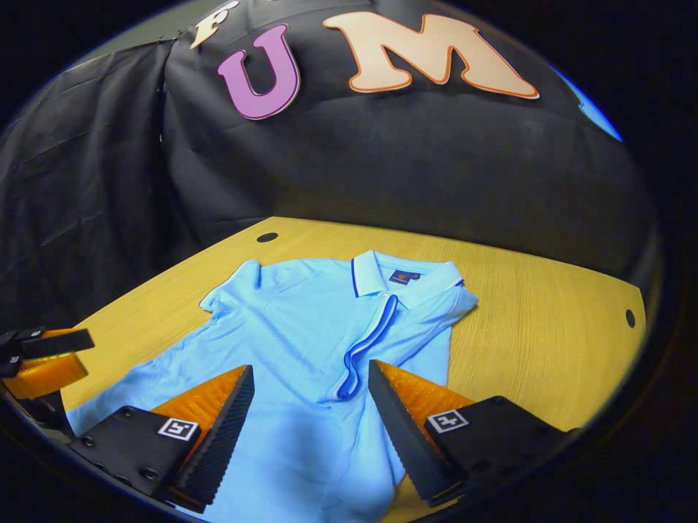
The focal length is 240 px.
- At what distance from the camera does pixel <382, 192> appear in mm?
= 461
- Pixel <502, 193> is how far from the camera in mm?
= 337
- depth check: pixel <476, 169> vs pixel <398, 381>, which is farther
= pixel <476, 169>
- What's the camera depth reading for pixel <416, 208> in mm?
= 449
- What is the range offset of pixel <504, 224> behind pixel <307, 319> in mm?
= 93
